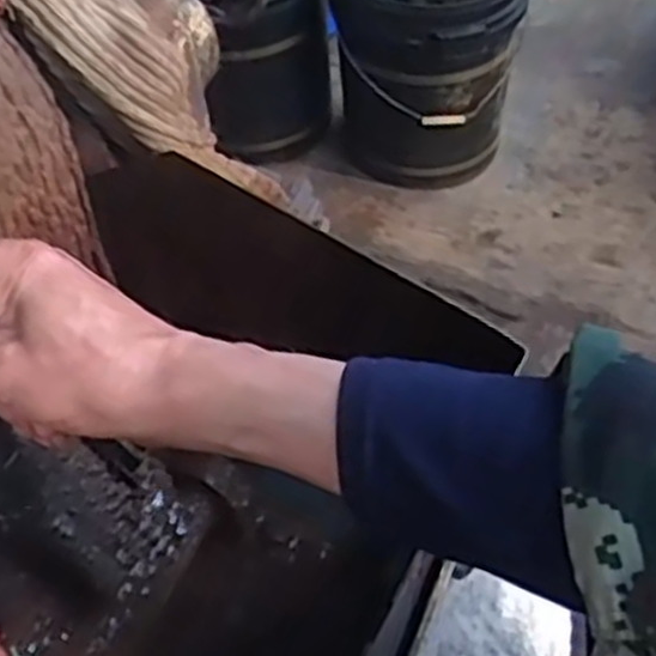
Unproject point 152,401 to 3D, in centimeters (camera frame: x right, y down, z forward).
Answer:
(-6.5, 2.7, 35.4)

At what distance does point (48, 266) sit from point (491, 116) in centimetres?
161.1

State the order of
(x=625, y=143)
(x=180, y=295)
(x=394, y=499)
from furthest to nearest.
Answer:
(x=625, y=143), (x=180, y=295), (x=394, y=499)

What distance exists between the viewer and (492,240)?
1827 millimetres

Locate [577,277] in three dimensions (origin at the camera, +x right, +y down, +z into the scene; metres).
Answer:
(0.462, -0.095, 1.760)

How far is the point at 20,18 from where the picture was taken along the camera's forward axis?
546 mm

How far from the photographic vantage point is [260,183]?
0.685m

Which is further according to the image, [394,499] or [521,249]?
[521,249]

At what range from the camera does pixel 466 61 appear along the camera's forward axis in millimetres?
1688

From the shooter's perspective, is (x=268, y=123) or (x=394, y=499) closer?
(x=394, y=499)

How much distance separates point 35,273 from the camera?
369mm

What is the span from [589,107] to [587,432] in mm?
1937

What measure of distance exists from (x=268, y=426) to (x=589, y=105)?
1940 millimetres

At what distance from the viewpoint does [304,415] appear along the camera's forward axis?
351 mm

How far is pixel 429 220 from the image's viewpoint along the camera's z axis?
1880 mm

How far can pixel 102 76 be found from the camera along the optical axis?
0.571 meters

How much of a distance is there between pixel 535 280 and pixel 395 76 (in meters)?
0.454

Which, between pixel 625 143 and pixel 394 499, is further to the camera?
pixel 625 143

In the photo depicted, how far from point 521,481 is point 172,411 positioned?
0.129 meters

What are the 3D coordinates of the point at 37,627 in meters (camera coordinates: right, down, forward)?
(-0.154, 0.158, 0.510)

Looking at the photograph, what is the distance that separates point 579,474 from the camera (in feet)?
1.051

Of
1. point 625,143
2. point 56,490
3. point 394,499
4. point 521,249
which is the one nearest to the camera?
point 394,499

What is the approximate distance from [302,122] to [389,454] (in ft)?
5.664
